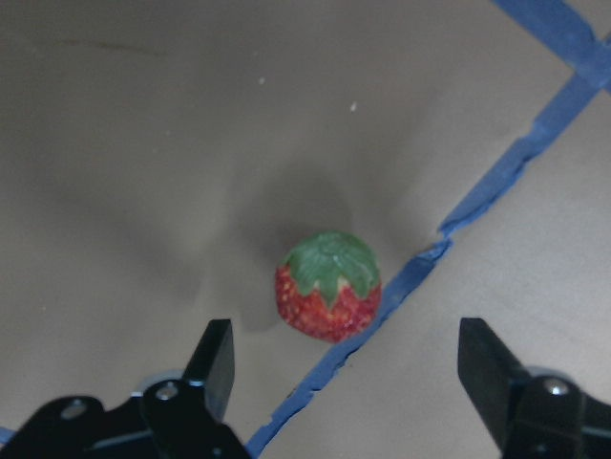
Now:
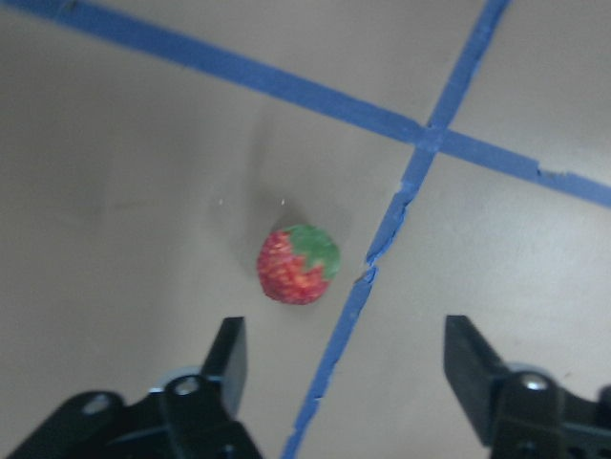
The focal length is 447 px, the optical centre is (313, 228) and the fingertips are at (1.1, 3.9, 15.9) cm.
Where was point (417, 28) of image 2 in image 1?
out of view
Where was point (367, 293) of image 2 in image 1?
[424, 273]
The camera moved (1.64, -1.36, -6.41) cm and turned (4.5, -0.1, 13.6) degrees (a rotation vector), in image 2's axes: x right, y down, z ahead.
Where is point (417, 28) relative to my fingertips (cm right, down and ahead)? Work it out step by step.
Match in image 1: out of view, so can't triangulate
Depth ≈ 16.3 cm
Right of the camera = (x − centre x) × depth / focal length = (417 − 313) × 16.3 / 447 = 3.8 cm
Down from the camera = (y − centre y) × depth / focal length = (28 − 228) × 16.3 / 447 = -7.3 cm
From the fingertips = (right, down, depth) − fingertips = (3.8, -7.3, 16.3) − (1.1, 3.9, 15.9) = (2.7, -11.2, 0.4) cm
Would closing now pinch that exact spot? no
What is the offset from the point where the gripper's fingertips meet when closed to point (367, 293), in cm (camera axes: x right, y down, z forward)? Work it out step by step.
Match in image 1: (424, 273)
Lens distortion: small
Without the rotation = (424, 273) rotated by (-4.5, 0.1, -13.6) degrees = (437, 281)
Parallax in x = 437 − 367 = 70 px
Pixels from centre = 437 − 313 = 124 px
Depth = (focal length × move right − pixels from centre × move ahead) / parallax = (447 × 1.64 − 124 × (-6.41)) / 70 = (733.08 − (-794.84)) / 70 = 1527.92 / 70 = 21.8 cm
Right of the camera = (x − centre x) × depth / focal length = (367 − 313) × 21.8 / 447 = 2.6 cm
Down from the camera = (y − centre y) × depth / focal length = (293 − 228) × 21.8 / 447 = 3.2 cm
From the fingertips = (right, down, depth) − fingertips = (2.6, 3.2, 21.8) − (1.1, 3.9, 15.9) = (1.5, -0.7, 5.9) cm
Would closing now pinch that exact spot? no
